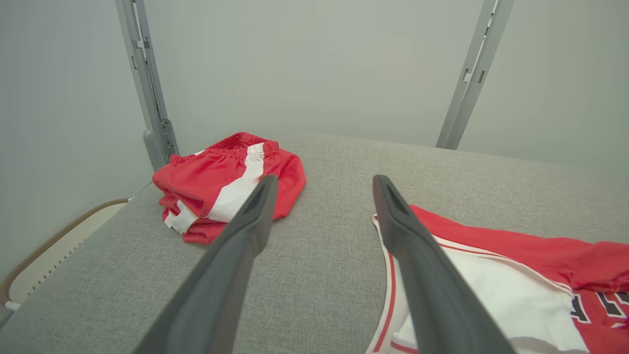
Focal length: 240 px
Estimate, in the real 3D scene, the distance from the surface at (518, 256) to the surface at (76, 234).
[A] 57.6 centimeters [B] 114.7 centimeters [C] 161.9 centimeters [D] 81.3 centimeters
[D]
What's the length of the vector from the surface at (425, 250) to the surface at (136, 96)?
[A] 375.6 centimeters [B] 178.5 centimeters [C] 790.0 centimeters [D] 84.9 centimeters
[D]
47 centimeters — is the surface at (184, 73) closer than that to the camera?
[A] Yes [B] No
[B]
